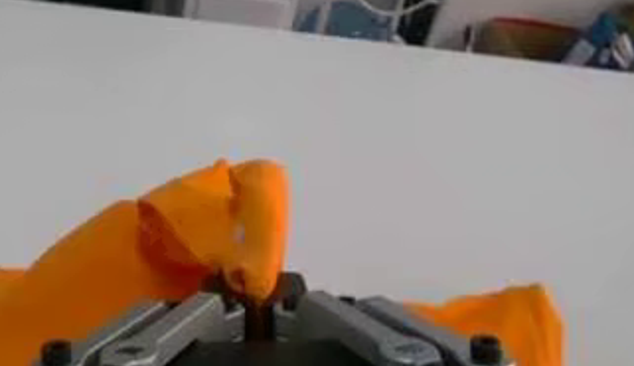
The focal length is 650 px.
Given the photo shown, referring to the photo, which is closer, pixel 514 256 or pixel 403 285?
pixel 403 285

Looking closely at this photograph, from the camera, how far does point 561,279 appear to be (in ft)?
1.557

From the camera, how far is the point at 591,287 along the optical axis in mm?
476

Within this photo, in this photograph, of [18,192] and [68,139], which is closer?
[18,192]

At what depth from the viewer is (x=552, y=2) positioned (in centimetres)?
232.7

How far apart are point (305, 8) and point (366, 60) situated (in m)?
1.327

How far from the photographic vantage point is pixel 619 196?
1.908ft

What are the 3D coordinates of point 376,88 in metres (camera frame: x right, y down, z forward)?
(0.053, -0.089, 0.615)

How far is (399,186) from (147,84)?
0.216 m

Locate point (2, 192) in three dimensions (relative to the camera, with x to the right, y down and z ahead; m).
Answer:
(-0.192, 0.007, 0.375)

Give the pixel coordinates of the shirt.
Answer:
[224,218]

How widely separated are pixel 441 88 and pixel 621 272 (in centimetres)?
23.4

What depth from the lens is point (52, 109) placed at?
17.82 inches

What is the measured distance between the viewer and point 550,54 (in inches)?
94.33

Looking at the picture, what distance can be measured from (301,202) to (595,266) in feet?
0.703

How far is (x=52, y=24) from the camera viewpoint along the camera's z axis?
54.4 cm

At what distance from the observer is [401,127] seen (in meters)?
0.573

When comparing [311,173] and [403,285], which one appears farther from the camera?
[311,173]
